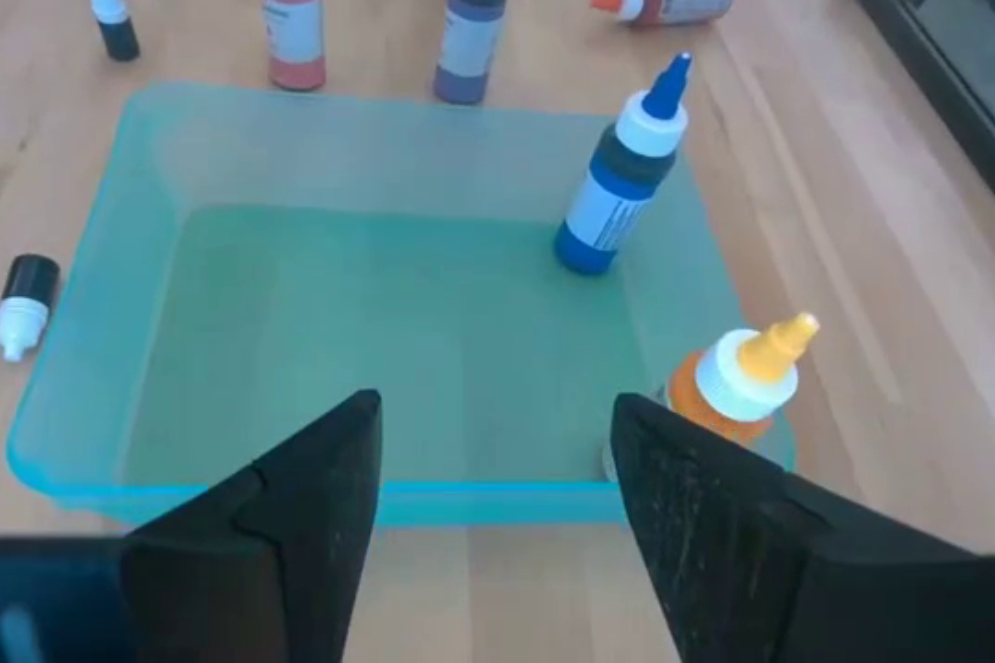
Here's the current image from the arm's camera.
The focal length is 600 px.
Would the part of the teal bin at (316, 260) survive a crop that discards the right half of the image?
Yes.
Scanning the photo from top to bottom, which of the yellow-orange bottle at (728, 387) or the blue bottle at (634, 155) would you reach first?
The blue bottle.
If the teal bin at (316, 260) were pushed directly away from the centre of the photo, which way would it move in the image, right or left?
Left.
